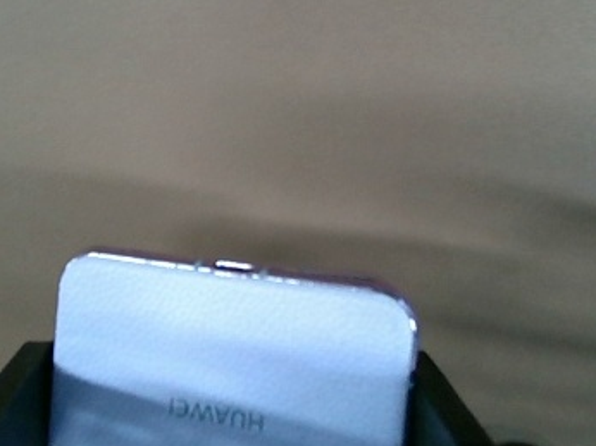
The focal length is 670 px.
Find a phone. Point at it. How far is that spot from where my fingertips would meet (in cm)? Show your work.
Where the fingertips would meet: pixel (234, 369), depth ≈ 16.4 cm
Phone: pixel (229, 395), depth ≈ 13.2 cm
Ahead = object depth - fingertip depth = 13.2 - 16.4 = -3.2 cm
Right of the fingertips ≈ 0.1 cm
Down from the fingertips ≈ -0.6 cm
Total distance = √(ahead² + right² + down²) = √((-3.2)² + 0.1² + (-0.6)²) = 3.3 cm
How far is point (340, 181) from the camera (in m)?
0.208
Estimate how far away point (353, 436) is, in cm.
12.9
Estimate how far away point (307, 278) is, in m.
0.136
